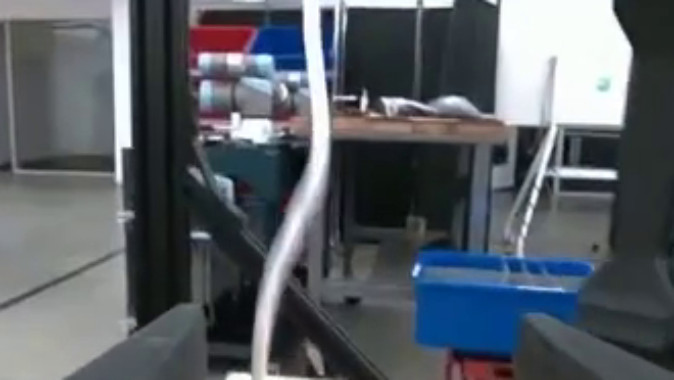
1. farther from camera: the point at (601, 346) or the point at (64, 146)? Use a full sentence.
Comparing how far the point at (601, 346) and the point at (64, 146) are from the camera, the farther is the point at (64, 146).
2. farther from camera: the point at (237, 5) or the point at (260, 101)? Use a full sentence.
Comparing how far the point at (237, 5) and the point at (260, 101) are from the camera, the farther is the point at (237, 5).
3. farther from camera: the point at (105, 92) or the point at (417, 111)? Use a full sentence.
Comparing how far the point at (105, 92) and the point at (417, 111) are from the camera, the farther is the point at (105, 92).
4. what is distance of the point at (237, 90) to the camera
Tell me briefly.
The point at (237, 90) sits 233 cm from the camera.
